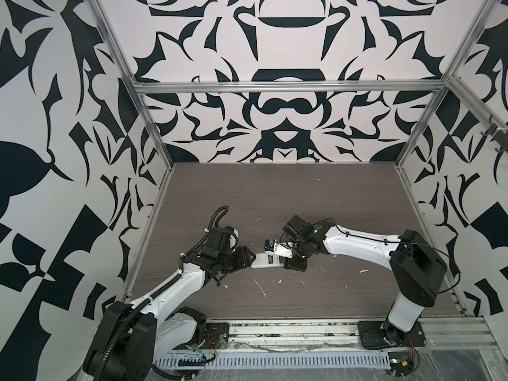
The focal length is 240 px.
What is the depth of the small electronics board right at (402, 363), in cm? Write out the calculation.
True size ≈ 7.6 cm
Opposite edges: (389, 363), (414, 363)
Apparent size = 414 - 389 = 25 px
Distance from the camera = focal length · true size / apparent size = 240 · 7.6 / 25 = 73.0 cm
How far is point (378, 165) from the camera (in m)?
1.238
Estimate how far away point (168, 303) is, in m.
0.492
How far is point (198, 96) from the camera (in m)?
0.991
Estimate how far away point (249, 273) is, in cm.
87.4
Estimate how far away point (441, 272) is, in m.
0.494
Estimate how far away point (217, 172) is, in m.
1.233
